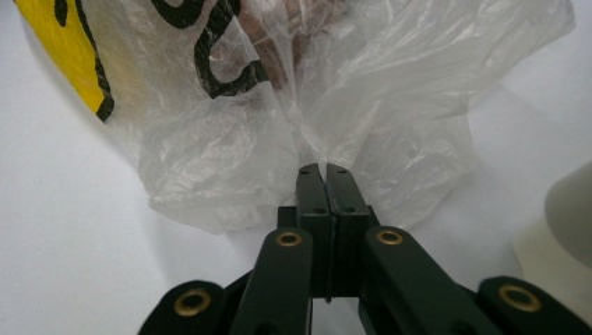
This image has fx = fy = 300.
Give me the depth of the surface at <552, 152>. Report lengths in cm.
about 12.1 cm
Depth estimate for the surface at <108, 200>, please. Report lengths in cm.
about 12.8 cm
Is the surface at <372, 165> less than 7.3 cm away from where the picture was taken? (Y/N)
N
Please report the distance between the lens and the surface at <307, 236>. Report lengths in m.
about 0.070 m
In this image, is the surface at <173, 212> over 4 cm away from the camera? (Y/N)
Y
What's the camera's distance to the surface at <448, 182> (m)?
about 0.099 m
